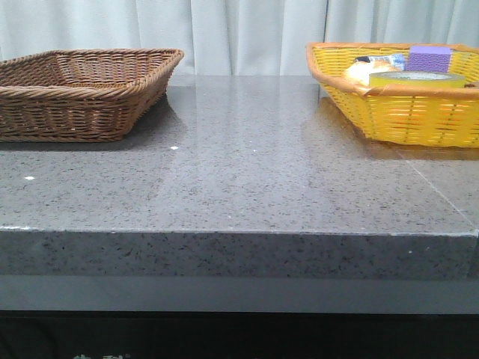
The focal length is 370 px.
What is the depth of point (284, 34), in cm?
81.2
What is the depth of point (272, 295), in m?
0.296
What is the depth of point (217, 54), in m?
0.814
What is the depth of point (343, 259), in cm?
25.7
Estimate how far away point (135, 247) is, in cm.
25.7
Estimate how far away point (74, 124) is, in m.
0.388
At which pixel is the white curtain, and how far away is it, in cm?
(214, 37), 80.0 cm
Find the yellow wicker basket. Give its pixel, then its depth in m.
(440, 115), 0.344 m
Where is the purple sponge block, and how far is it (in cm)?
(418, 58), 59.2 cm
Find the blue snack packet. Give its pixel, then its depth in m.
(396, 60), 0.635 m
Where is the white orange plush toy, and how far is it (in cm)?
(358, 72), 58.3 cm
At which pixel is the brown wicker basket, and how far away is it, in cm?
(55, 95), 35.2 cm
